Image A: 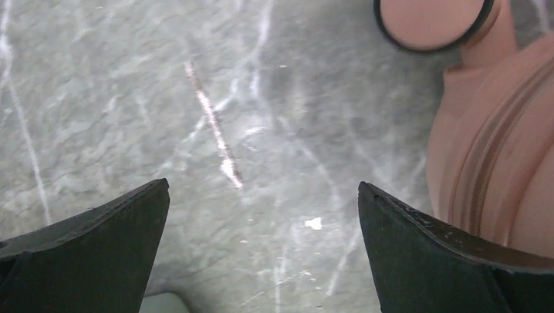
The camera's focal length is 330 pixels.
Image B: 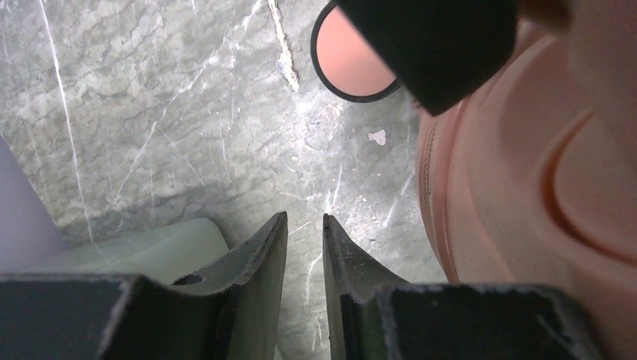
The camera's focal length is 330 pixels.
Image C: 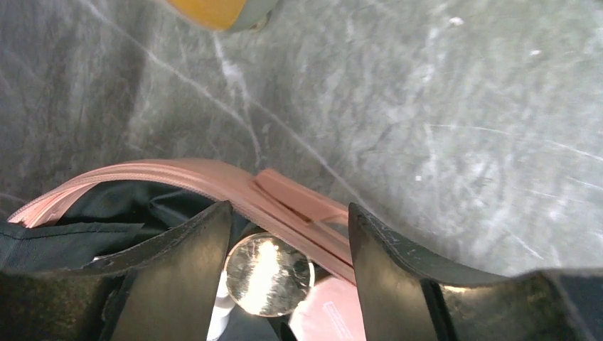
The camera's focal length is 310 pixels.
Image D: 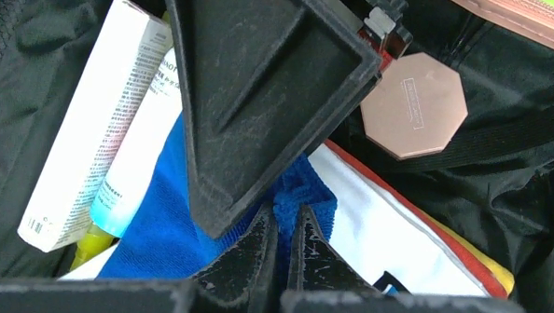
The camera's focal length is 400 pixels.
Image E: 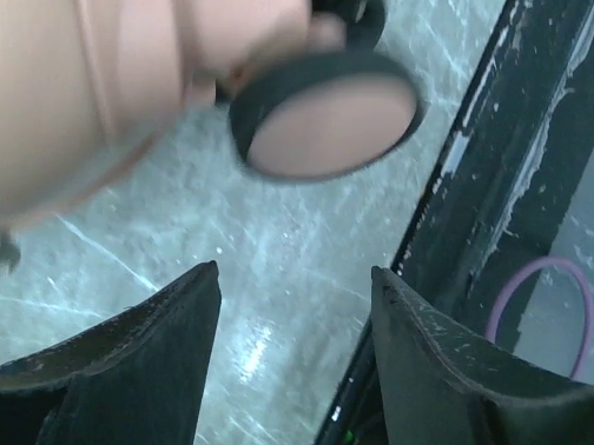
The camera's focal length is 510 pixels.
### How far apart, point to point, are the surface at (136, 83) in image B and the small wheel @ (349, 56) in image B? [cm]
Best guess: 17.7 centimetres.

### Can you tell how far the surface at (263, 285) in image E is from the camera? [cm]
33.8 centimetres from the camera.

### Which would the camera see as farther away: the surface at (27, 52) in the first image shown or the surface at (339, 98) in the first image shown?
The surface at (27, 52) in the first image shown is farther.

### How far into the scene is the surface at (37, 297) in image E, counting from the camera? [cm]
Its depth is about 30.0 centimetres.

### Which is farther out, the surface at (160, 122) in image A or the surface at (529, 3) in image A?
The surface at (160, 122) in image A is deeper.

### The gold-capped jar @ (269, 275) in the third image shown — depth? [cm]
The camera is 19.0 centimetres from the gold-capped jar @ (269, 275) in the third image shown.

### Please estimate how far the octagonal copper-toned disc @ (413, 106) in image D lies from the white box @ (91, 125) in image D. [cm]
Close to 19.8 centimetres.

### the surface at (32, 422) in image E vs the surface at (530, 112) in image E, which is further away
The surface at (530, 112) in image E is farther.

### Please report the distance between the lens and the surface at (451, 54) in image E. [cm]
Its depth is about 35.2 centimetres.

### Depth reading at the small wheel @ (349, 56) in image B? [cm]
That's 16.6 centimetres.

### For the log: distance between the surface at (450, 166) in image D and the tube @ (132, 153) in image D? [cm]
I get 20.6 centimetres.

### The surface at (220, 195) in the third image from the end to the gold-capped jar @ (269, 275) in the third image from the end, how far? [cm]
5.9 centimetres or so.

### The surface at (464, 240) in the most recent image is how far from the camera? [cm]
Roughly 37.5 centimetres.

